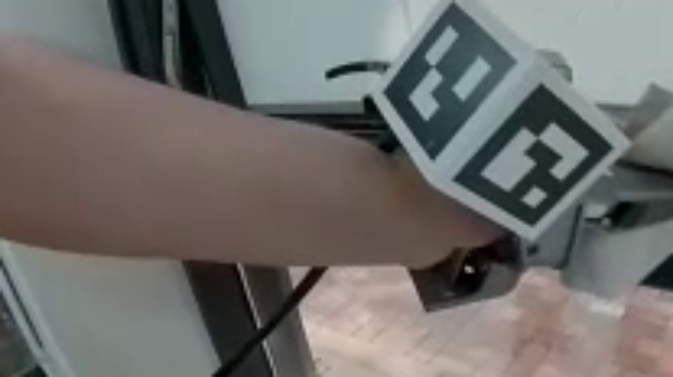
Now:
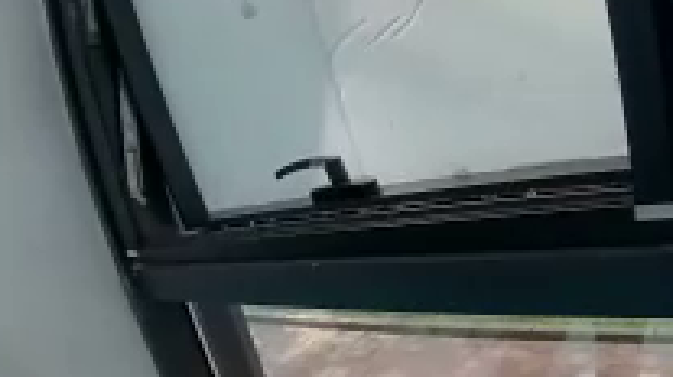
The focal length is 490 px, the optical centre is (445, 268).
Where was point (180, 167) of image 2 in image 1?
[221, 55]
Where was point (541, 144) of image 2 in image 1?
[632, 76]
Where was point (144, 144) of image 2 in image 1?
[185, 27]
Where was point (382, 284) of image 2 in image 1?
hidden
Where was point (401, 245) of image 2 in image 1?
hidden
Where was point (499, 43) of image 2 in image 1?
out of view
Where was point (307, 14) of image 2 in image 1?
out of view
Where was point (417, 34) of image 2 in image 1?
out of view
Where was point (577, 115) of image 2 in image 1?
out of view
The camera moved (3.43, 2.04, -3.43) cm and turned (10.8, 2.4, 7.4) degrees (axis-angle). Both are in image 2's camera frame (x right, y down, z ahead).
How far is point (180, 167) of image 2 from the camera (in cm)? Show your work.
In image 1: (221, 55)
Lens distortion: too large to triangulate
Depth by eye ~ 78.0 cm
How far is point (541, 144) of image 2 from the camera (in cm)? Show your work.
In image 1: (632, 76)
Lens distortion: too large to triangulate
Depth by eye ~ 50.3 cm
